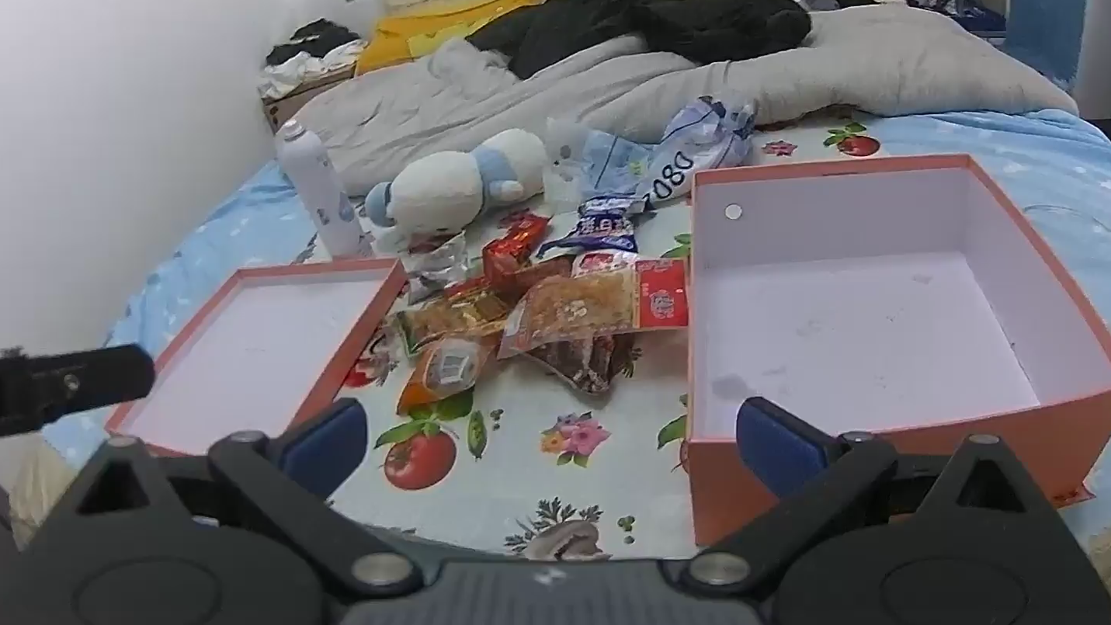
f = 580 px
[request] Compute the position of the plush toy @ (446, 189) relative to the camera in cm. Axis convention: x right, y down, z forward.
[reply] [-14.0, -10.2, 74.5]
